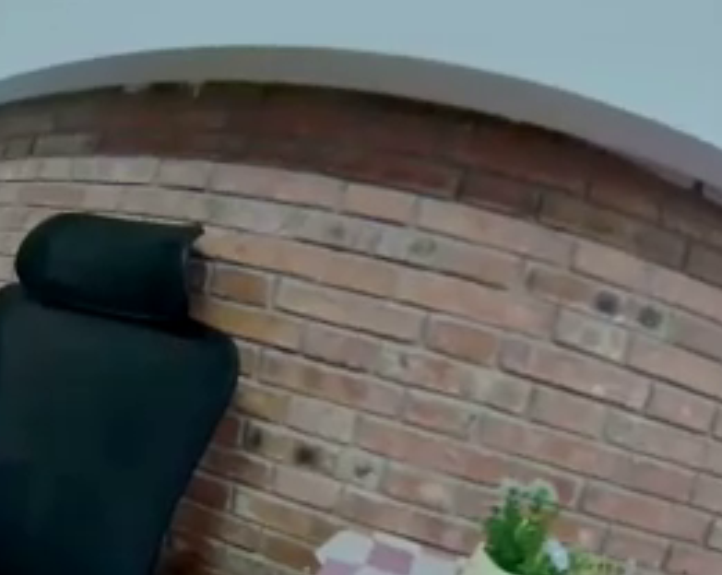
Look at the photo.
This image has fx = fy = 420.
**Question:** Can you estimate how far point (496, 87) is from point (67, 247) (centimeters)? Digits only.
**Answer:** 67.1

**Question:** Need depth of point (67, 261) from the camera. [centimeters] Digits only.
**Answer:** 62.8

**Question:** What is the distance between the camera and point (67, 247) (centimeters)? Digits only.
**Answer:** 63.5

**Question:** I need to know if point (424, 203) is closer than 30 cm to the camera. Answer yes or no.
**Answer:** No.

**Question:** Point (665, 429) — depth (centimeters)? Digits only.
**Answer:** 51.5

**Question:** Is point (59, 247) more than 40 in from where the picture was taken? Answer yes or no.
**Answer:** No.

